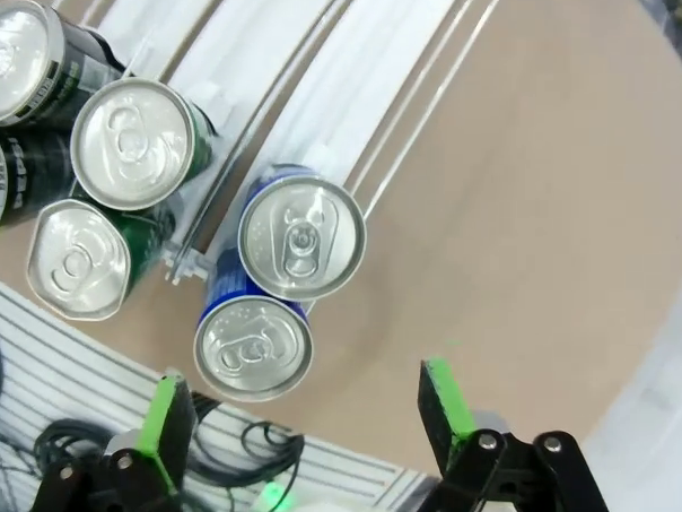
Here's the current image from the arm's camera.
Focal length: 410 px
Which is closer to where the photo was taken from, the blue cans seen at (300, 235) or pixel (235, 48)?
The blue cans seen at (300, 235).
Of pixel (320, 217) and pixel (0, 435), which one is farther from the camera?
Pixel (0, 435).
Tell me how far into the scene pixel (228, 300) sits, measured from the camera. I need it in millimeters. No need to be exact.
About 161 mm.
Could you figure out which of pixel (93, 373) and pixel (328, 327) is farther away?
Pixel (93, 373).
